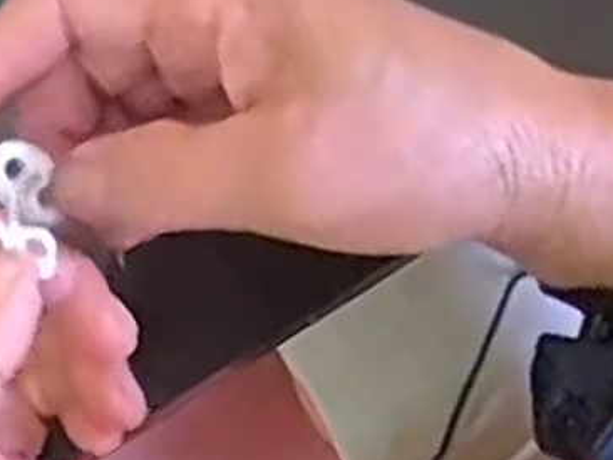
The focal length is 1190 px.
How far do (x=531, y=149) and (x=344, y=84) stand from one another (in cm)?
4.5

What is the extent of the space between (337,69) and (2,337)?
89 millimetres

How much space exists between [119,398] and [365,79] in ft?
0.310

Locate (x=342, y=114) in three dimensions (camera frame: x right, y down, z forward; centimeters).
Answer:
(0.7, -2.4, 24.9)

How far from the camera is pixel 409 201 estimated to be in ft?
0.842

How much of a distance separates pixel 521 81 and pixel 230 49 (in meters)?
0.066

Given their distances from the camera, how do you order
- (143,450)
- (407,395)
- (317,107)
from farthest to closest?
(143,450) > (407,395) > (317,107)

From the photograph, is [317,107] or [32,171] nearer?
[317,107]

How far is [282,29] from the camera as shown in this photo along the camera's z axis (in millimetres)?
249

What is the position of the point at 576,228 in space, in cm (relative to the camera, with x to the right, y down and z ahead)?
(6.1, -0.1, 27.5)

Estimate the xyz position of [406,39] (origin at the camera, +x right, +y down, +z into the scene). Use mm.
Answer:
(21, -41, 259)

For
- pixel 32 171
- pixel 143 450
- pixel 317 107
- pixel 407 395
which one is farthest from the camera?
pixel 143 450

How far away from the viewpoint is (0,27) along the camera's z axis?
26.0 cm

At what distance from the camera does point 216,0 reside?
0.824 ft

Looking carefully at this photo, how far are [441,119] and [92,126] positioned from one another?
0.086m

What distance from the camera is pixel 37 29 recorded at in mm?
260

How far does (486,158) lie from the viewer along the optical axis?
0.260 metres

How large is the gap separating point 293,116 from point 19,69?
0.066 meters

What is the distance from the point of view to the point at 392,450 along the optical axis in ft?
2.069

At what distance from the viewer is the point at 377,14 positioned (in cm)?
26.0

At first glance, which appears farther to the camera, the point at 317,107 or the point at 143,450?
the point at 143,450

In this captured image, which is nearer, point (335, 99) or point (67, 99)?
point (335, 99)

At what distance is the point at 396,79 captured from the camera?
0.827 feet
